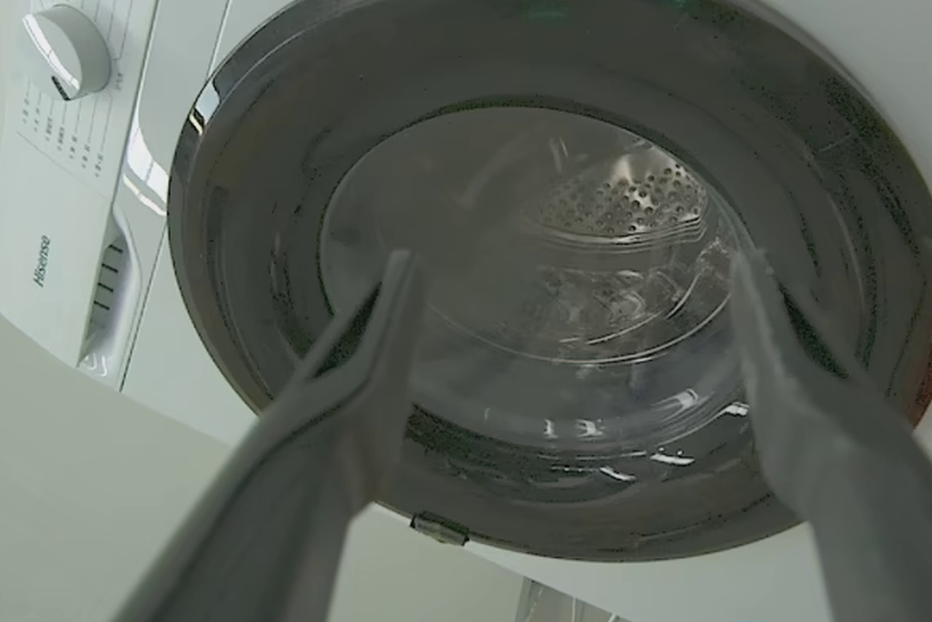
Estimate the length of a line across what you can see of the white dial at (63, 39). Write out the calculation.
Real size ≈ 5.2 cm
Edge pixels: (50, 8), (86, 93)
Apparent size = √((86 − 50)² + (93 − 8)²) = 92 px
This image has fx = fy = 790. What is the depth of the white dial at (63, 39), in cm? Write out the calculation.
Distance from the camera = focal length × real size ÷ apparent size = 790 × 5.2 ÷ 92 = 44.7 cm
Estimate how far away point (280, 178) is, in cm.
47.8
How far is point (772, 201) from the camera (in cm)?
43.4
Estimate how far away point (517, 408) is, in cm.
64.1
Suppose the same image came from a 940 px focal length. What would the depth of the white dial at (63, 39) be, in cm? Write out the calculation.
Distance from the camera = focal length × real size ÷ apparent size = 940 × 5.2 ÷ 92 = 53.1 cm
